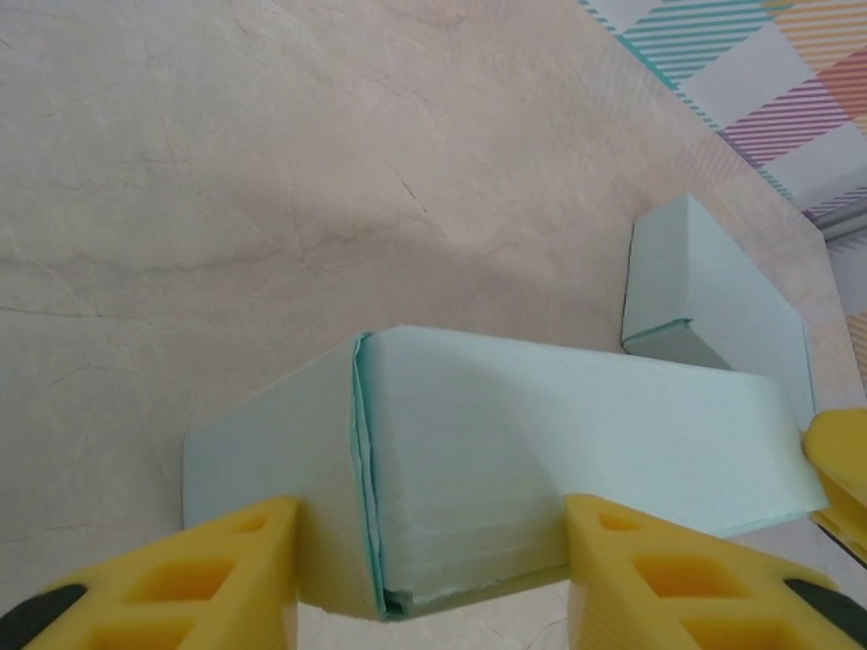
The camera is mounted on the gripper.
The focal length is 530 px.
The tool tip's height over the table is 3.5 inches.
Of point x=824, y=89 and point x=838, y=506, point x=824, y=89 is lower.
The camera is 6.6 inches above the table.
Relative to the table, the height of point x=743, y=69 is 1.6 inches.
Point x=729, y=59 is 1.5 inches above the table.
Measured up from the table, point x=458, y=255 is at 0.0 inches.
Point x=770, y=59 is 2.4 inches above the table.
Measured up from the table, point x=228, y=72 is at 0.0 inches.
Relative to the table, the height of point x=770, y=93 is 1.7 inches.
